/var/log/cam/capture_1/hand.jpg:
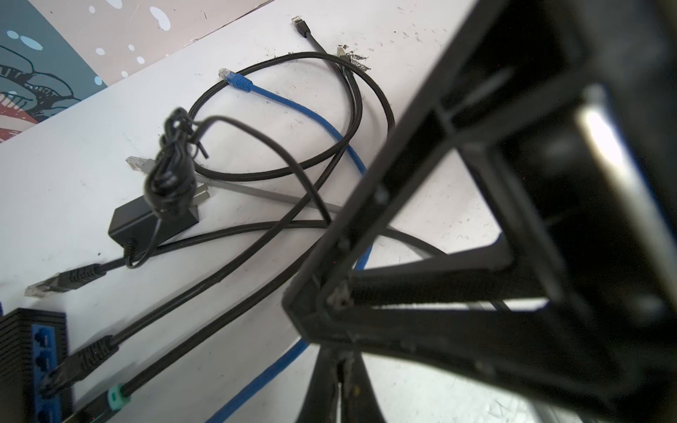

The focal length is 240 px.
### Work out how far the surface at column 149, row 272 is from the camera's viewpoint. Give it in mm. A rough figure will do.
Approx. 180 mm

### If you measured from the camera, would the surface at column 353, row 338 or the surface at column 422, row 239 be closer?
The surface at column 353, row 338

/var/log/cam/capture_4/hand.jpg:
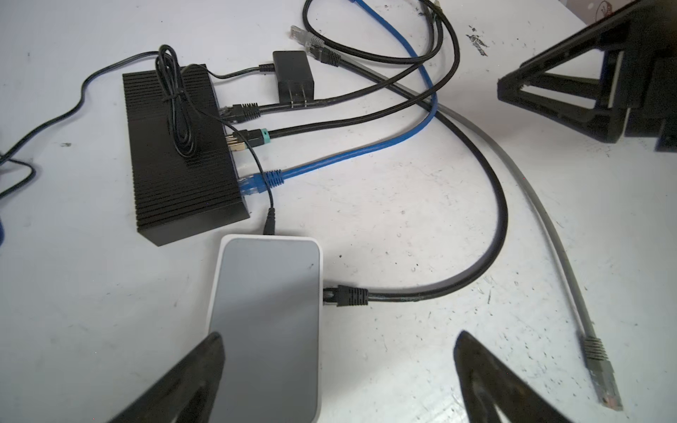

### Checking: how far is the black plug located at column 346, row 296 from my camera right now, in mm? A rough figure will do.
Approx. 166 mm

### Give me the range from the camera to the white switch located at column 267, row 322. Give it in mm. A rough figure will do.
Approx. 146 mm

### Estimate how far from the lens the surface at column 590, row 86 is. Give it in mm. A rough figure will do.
Approx. 180 mm

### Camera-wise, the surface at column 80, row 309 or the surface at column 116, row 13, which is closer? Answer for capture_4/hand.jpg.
The surface at column 80, row 309

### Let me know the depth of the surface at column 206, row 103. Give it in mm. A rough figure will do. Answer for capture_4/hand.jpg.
Approx. 202 mm

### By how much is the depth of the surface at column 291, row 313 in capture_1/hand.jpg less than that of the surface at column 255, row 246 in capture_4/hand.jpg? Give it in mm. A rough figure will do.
96 mm

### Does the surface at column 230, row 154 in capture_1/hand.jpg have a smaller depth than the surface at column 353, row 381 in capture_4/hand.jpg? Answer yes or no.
No

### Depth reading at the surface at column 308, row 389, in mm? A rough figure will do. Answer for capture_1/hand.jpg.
Approx. 67 mm

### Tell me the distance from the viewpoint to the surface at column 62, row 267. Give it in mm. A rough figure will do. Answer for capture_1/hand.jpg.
Approx. 185 mm

